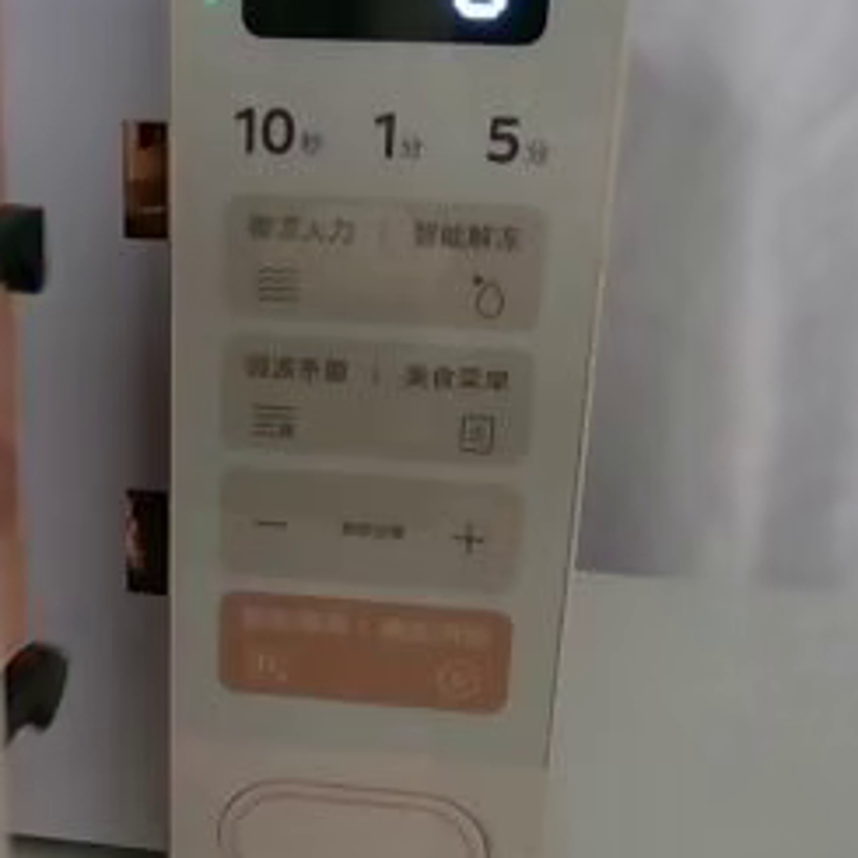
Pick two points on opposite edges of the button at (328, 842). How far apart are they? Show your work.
Real size: about 5.7 cm
Edges: (220, 832), (489, 857)
Size in pixels = sqrt((489 - 220)^2 + (857 - 832)^2) = 270 px
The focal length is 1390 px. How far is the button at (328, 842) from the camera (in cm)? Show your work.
Depth = focal length * real size / size in pixels = 1390 * 5.7 / 270 = 29.3 cm
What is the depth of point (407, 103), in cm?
24.1
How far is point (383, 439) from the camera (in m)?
0.262
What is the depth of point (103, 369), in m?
0.268
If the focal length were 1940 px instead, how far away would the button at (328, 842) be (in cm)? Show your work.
Depth = focal length * real size / size in pixels = 1940 * 5.7 / 270 = 41.0 cm
